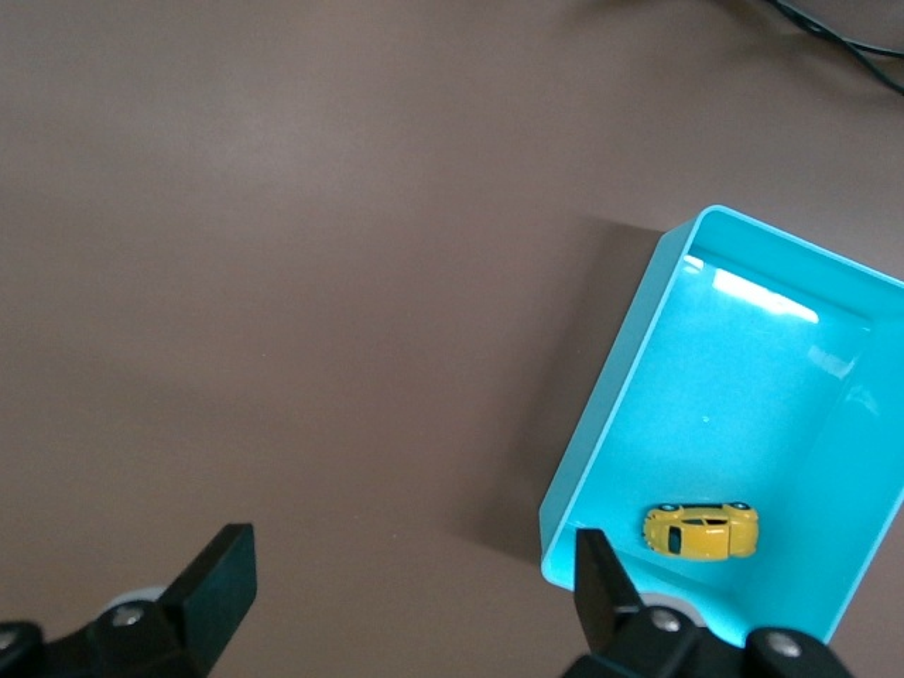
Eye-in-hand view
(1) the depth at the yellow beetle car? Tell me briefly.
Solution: The camera sees the yellow beetle car at a depth of 499 mm.
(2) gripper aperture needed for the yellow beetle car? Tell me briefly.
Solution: Measured across, the yellow beetle car comes to 49 mm.
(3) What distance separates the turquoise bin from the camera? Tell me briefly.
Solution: The camera sees the turquoise bin at a depth of 437 mm.
